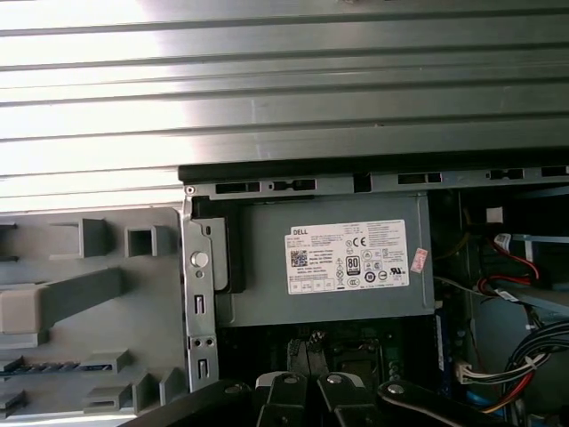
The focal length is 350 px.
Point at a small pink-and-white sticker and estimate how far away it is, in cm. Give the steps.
Location: (419, 259)
Edge pixels: (415, 272), (423, 249)
Apparent size = sqrt((423 - 415)**2 + (272 - 249)**2) = 24 px
Actual size ~ 1.5 cm
Distance = focal length * actual size / apparent size = 350 * 1.5 / 24 = 21.9 cm
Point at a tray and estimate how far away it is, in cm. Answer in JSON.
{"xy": [153, 307], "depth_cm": 37.1}
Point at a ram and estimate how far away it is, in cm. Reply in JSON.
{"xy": [40, 365], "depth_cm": 36.2}
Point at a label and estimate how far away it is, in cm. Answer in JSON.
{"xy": [347, 256], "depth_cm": 22.4}
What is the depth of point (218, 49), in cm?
38.5
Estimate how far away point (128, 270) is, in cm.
37.1
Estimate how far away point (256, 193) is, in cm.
21.3
